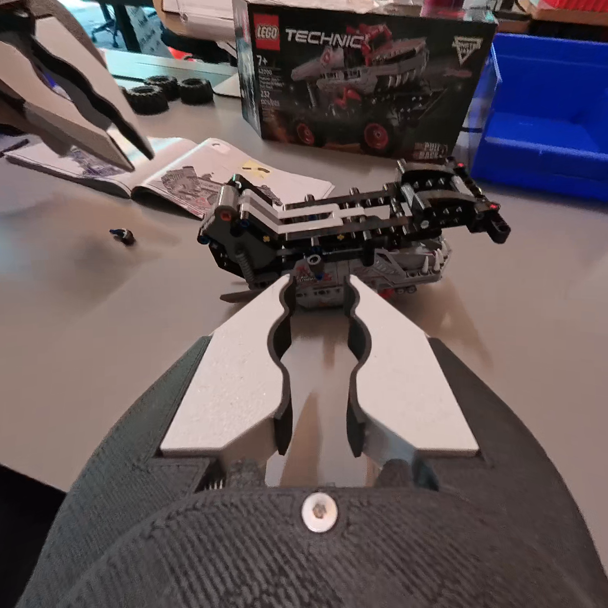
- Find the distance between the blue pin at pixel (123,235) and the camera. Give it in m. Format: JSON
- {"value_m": 0.286}
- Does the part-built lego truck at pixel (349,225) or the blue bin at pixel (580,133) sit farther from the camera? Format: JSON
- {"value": "blue bin"}
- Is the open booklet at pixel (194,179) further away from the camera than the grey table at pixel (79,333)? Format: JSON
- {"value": true}
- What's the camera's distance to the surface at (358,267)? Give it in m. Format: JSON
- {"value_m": 0.196}
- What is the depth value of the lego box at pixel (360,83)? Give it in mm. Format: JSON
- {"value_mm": 350}
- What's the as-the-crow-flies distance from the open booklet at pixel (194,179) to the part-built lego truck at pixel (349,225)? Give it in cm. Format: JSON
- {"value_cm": 22.9}
